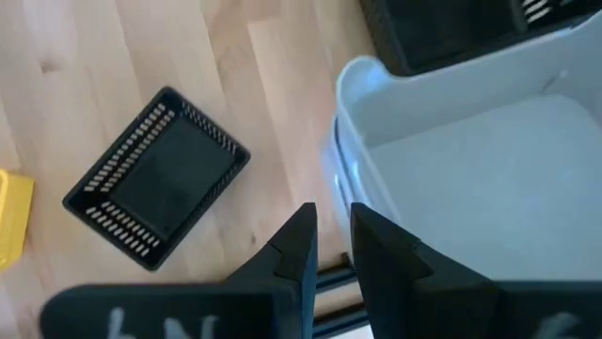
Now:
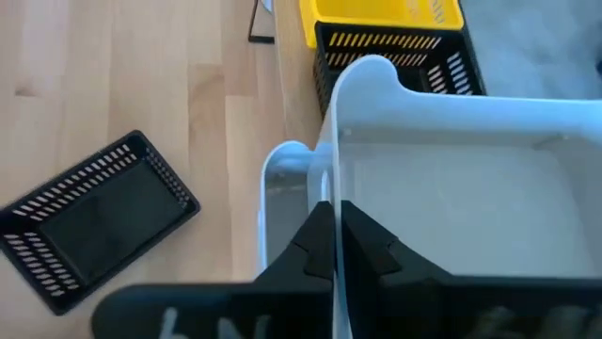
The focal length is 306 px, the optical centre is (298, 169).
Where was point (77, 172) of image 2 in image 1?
[125, 142]
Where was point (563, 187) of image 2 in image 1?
out of view
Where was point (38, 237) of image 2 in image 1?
[112, 205]
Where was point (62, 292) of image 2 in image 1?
[148, 250]
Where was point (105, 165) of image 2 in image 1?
[147, 128]
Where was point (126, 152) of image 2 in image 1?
[163, 110]
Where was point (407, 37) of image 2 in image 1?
out of view
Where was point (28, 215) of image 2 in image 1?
[98, 188]
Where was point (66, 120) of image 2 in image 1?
[97, 88]
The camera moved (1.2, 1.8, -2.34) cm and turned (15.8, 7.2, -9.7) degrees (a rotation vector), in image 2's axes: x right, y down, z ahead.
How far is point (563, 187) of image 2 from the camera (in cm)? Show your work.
In image 1: out of view, so can't triangulate
Estimated depth: about 20.4 cm
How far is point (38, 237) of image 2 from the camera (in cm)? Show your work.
In image 1: (112, 205)
Lens distortion: small
With the camera's turn undone = (112, 205) rotated by (-15.8, -7.2, 9.7) degrees = (28, 261)
Disparity in y = 261 - 237 = 24 px
Pixels from centre = 261 - 169 = 92 px
Depth = (focal length * move down - pixels from centre * move ahead) / disparity = (306 * 1.8 - 92 * (-2.34)) / 24 = (550.8 - (-215.28)) / 24 = 766.08 / 24 = 31.9 cm
